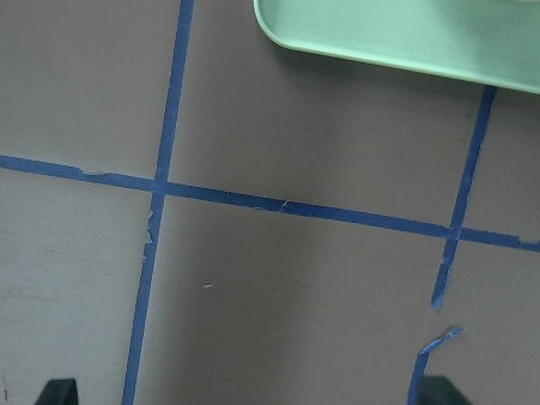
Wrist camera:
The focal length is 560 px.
How far do the arm's fingertips sit from the rectangular mint-green tray at pixel [406, 19]? Give it in cm.
Answer:
approximately 35.8 centimetres
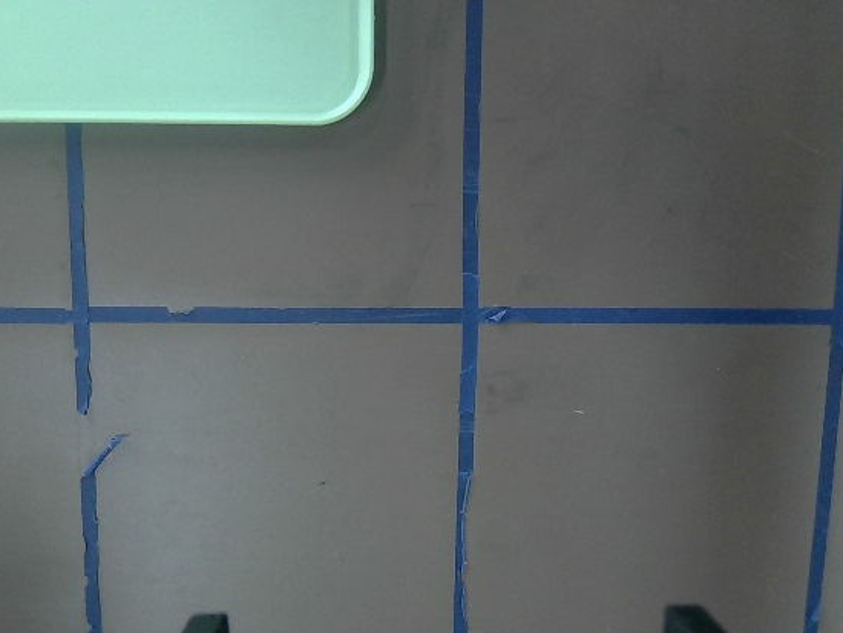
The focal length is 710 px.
How far do the arm's fingertips sit from the rectangular mint-green tray at pixel [272, 62]? Give it in cm.
Answer:
approximately 36.2 centimetres
